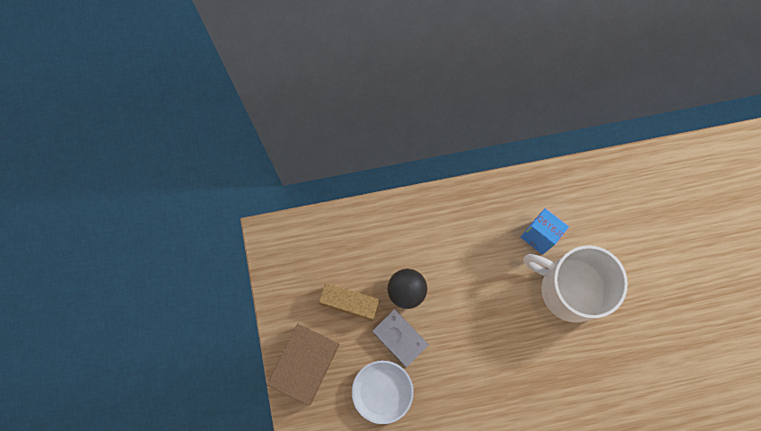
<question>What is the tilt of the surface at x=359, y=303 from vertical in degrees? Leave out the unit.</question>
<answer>90</answer>
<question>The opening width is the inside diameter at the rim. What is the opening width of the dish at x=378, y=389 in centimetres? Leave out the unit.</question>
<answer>7.4</answer>
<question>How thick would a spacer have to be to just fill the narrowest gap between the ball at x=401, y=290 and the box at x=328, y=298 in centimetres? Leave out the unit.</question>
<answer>1.3</answer>
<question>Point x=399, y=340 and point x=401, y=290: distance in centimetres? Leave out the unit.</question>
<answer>6.9</answer>
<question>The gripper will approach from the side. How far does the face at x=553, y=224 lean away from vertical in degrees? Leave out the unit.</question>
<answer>90</answer>
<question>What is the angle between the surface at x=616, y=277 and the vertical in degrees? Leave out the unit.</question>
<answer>1</answer>
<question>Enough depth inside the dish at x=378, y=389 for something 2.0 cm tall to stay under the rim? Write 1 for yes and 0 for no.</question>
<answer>0</answer>
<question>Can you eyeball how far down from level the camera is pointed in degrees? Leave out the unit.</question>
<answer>77</answer>
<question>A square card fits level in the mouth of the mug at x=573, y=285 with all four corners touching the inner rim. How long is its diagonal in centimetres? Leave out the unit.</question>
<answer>8.3</answer>
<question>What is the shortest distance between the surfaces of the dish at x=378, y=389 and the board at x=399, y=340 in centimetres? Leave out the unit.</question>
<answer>0.4</answer>
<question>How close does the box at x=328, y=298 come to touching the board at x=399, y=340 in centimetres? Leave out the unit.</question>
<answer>0.8</answer>
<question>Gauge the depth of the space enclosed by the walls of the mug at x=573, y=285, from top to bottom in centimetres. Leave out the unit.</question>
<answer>7.6</answer>
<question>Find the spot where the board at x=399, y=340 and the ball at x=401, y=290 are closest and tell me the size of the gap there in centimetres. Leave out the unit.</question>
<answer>0.5</answer>
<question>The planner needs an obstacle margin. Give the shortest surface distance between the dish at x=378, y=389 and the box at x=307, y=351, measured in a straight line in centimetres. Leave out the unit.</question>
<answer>3.8</answer>
